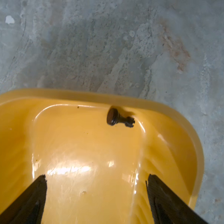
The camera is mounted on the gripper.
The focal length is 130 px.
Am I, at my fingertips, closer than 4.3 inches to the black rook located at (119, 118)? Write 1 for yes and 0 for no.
1
